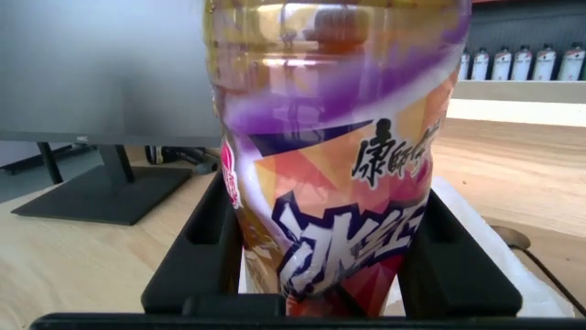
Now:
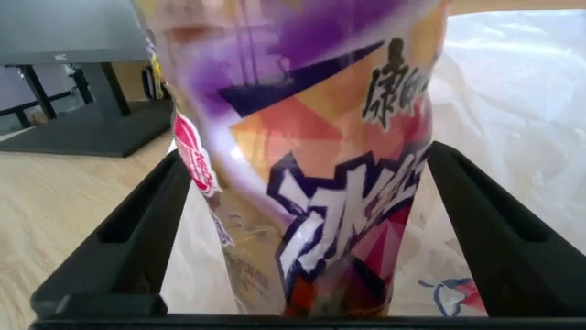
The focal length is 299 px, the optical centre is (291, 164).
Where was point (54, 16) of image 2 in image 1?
[79, 102]
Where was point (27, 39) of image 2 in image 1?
[53, 120]
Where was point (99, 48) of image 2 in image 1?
[114, 129]
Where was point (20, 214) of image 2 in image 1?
[45, 281]
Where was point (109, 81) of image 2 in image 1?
[119, 154]
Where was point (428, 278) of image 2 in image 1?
out of view
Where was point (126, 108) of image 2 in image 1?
[132, 176]
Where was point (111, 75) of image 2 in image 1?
[121, 150]
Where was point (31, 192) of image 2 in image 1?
[52, 259]
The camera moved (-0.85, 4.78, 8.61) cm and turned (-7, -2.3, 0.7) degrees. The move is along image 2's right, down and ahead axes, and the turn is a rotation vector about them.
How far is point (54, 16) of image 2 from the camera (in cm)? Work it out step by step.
Match in image 1: (79, 102)
Lens distortion: small
Corrected for the turn = (79, 102) rotated by (7, 2.3, -0.7) degrees = (89, 68)
Parallax in y = 68 - 16 = 52 px
Pixels from centre = 68 - 164 = -96 px
Depth = (focal length * move down - pixels from centre * move ahead) / parallax = (299 * 4.78 - (-96) * 8.61) / 52 = (1429.22 - (-826.56)) / 52 = 2255.78 / 52 = 43.4 cm
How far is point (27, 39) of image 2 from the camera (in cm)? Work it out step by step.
Match in image 1: (53, 120)
Lens distortion: small
Corrected for the turn = (53, 120) rotated by (7, 2.3, -0.7) degrees = (66, 87)
Parallax in y = 87 - 39 = 48 px
Pixels from centre = 87 - 164 = -77 px
Depth = (focal length * move down - pixels from centre * move ahead) / parallax = (299 * 4.78 - (-77) * 8.61) / 48 = (1429.22 - (-662.97)) / 48 = 2092.19 / 48 = 43.6 cm
